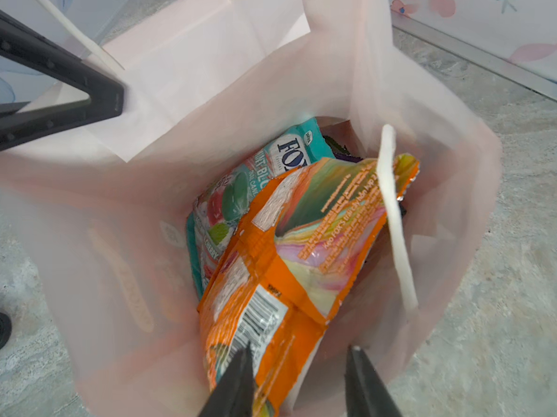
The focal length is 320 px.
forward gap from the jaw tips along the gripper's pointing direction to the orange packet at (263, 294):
41 millimeters.
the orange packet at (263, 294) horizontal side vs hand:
Left.
